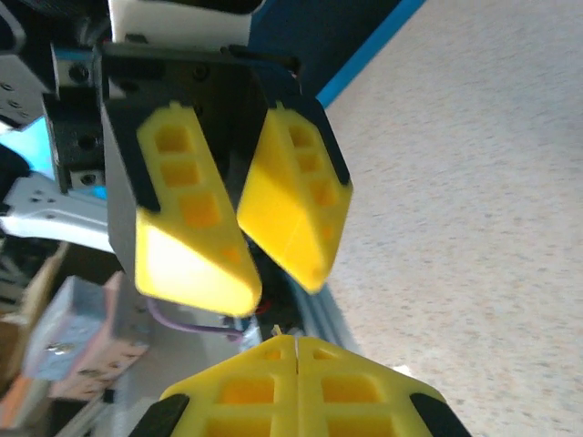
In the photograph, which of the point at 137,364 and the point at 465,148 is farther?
the point at 137,364

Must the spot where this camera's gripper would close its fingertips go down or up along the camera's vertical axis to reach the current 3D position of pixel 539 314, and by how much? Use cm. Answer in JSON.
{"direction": "down", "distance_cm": 4.1}

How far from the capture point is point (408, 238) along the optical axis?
40.9 cm

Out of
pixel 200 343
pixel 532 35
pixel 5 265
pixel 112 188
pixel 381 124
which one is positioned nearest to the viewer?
pixel 112 188

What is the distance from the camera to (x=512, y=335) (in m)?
0.29

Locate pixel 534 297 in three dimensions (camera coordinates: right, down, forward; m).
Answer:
(0.202, 0.063, 0.296)

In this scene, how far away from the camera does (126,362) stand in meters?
0.74

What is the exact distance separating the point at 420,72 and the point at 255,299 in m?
0.53

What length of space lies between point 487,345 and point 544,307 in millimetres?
55

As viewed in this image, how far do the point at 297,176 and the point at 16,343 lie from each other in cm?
195.9

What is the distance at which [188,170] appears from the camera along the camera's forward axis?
0.10 m

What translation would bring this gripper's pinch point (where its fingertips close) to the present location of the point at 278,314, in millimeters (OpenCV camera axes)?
(-21, 89, 383)

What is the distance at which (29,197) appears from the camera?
0.38 metres

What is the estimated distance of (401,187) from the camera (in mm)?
450

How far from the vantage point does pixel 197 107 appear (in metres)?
0.14

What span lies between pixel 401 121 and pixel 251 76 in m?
0.42

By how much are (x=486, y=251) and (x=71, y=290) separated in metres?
0.74

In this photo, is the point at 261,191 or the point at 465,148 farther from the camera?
the point at 465,148

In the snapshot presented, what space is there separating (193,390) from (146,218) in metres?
0.04

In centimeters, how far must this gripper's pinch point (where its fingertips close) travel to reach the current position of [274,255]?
5.0

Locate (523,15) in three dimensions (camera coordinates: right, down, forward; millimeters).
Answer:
(283, -255, 434)

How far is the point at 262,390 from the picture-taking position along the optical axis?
7.3cm

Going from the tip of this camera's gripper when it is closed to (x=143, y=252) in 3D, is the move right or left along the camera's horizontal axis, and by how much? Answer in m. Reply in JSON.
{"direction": "left", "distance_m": 0.041}

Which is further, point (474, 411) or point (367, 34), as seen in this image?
point (367, 34)

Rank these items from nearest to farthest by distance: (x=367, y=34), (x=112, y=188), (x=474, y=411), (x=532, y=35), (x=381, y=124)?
(x=112, y=188)
(x=474, y=411)
(x=532, y=35)
(x=381, y=124)
(x=367, y=34)

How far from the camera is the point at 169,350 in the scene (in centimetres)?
67.3

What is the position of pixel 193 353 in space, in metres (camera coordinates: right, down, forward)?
(-0.171, 0.227, 0.613)
